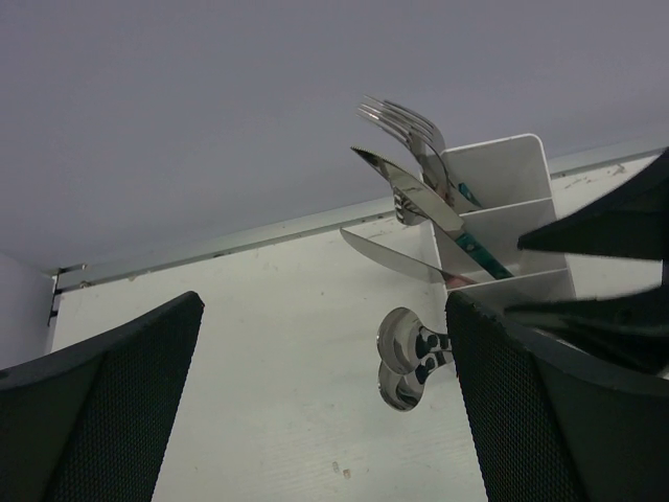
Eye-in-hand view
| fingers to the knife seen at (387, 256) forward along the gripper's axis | 9.3 centimeters |
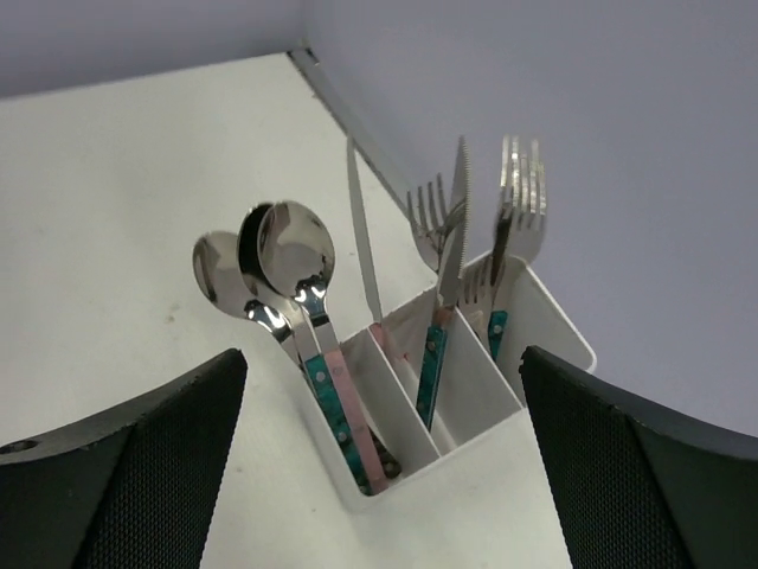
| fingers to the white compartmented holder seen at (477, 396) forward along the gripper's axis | 5.7 centimeters |
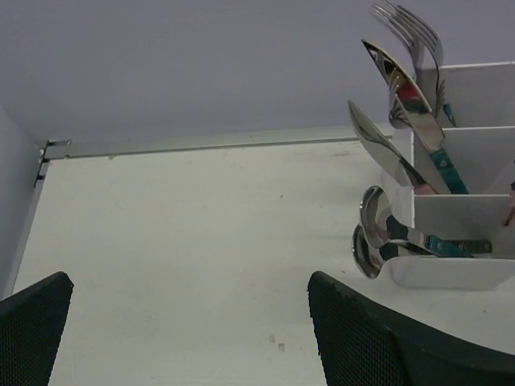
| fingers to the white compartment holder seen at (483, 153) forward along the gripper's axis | 19.3 centimeters |
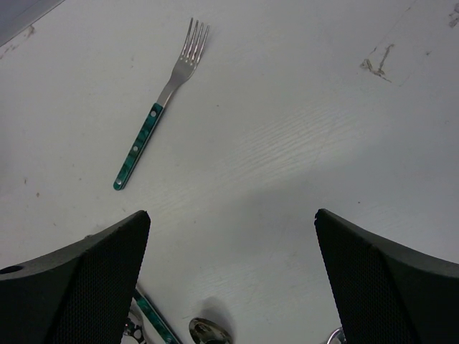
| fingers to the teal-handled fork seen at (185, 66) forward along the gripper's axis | 22.1 centimeters |
